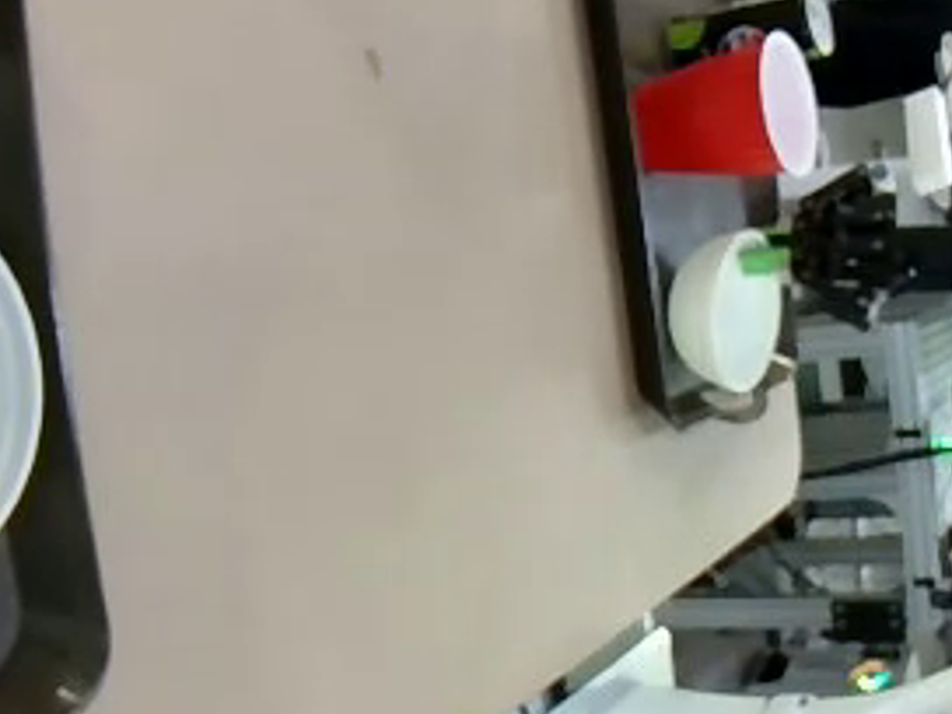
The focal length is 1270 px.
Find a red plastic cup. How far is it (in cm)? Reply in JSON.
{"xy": [733, 117], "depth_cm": 80.2}
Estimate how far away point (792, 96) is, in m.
0.823
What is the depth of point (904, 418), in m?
2.783
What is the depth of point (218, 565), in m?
0.525
